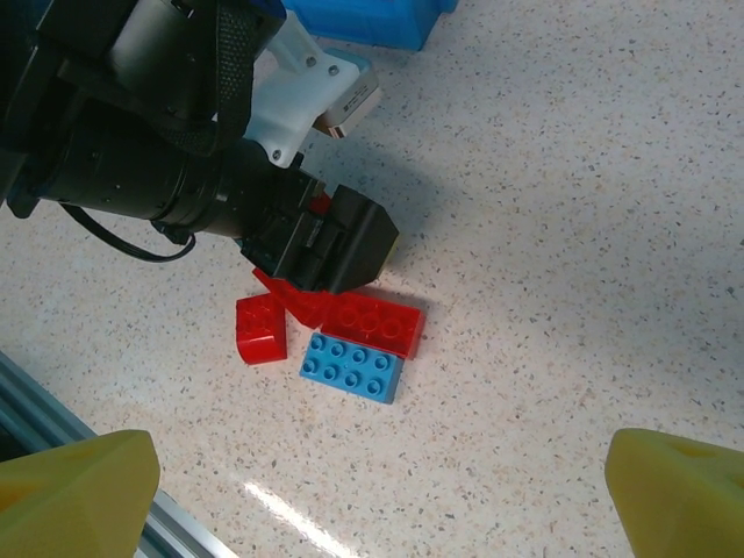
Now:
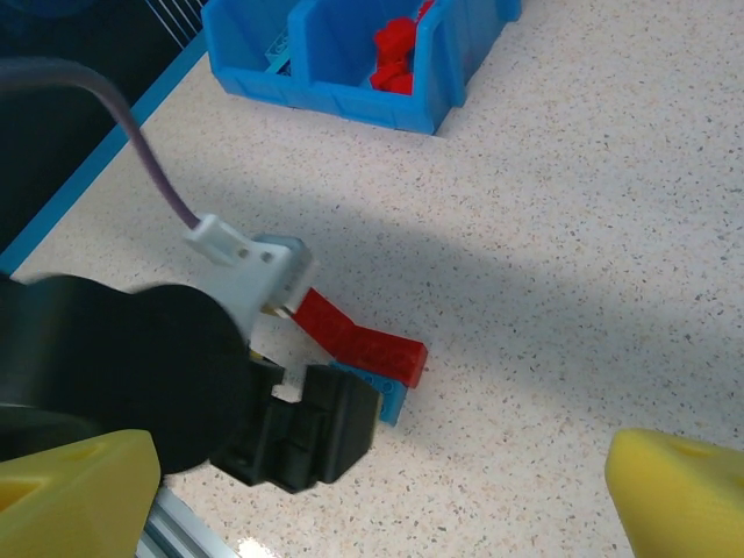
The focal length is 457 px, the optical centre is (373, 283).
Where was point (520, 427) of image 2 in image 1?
[534, 401]
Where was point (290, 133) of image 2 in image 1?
hidden
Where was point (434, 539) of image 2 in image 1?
[441, 528]
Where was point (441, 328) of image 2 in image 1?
[439, 288]
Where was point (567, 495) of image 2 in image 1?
[590, 477]
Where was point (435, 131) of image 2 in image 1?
[422, 46]
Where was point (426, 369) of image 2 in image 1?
[424, 336]
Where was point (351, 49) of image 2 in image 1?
out of view
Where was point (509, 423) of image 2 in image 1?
[522, 397]
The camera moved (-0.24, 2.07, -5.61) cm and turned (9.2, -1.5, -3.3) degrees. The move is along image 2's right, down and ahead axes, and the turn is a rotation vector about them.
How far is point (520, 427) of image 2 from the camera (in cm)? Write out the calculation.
Match in image 1: (534, 401)
Lens distortion: small
With the camera's turn undone = (534, 401) rotated by (-9.2, 1.5, 3.3) degrees = (548, 495)
Parallax in y = 495 - 427 = 68 px
Pixels from centre = 495 - 283 = 212 px
Depth = (focal length · move down - pixels from centre · move ahead) / parallax = (457 · 2.07 - 212 · (-5.61)) / 68 = (945.99 - (-1189.32)) / 68 = 2135.31 / 68 = 31.4 cm
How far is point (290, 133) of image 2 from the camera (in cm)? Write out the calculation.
Match in image 1: hidden, so can't triangulate
Depth by eye ≈ 54.3 cm
